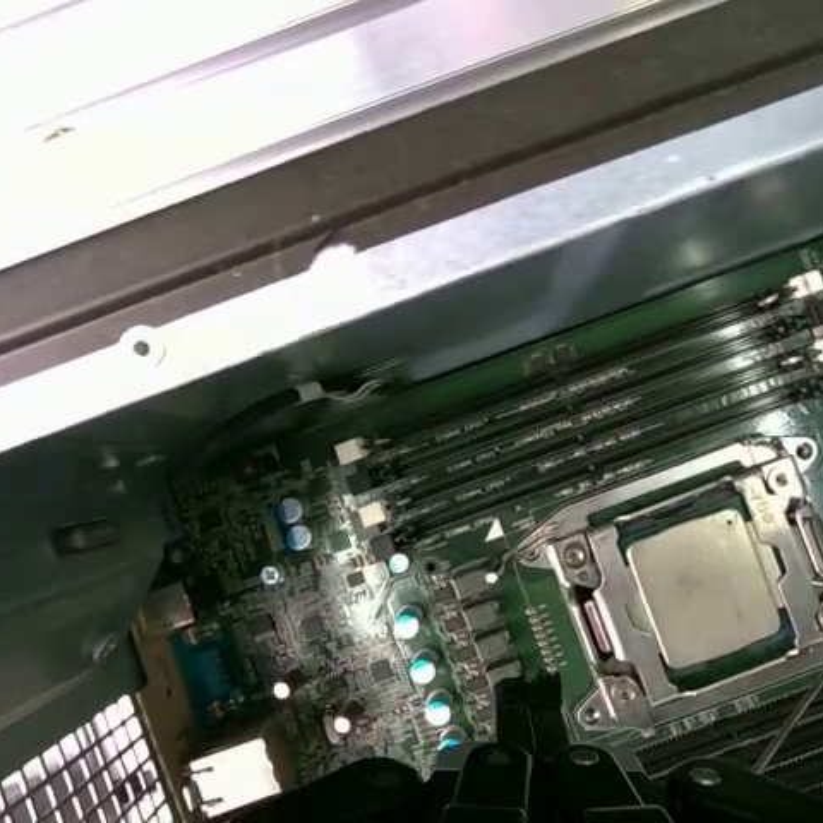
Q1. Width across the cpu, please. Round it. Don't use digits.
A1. Four centimetres.

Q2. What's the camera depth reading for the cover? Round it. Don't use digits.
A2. Twenty-one centimetres.

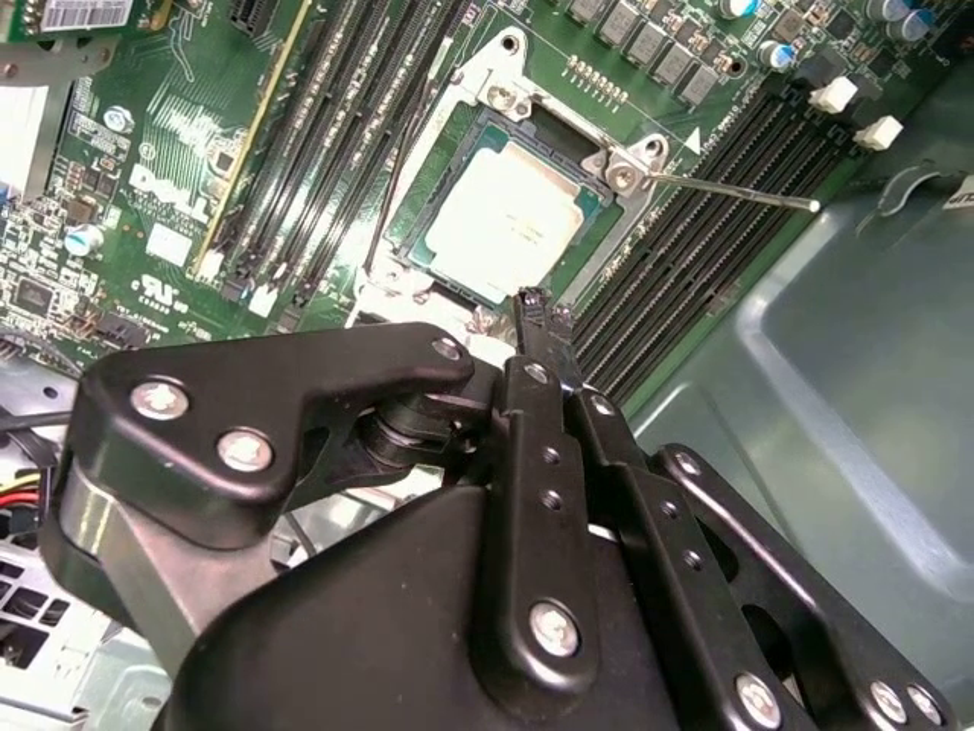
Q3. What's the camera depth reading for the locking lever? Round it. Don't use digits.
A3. Fifteen centimetres.

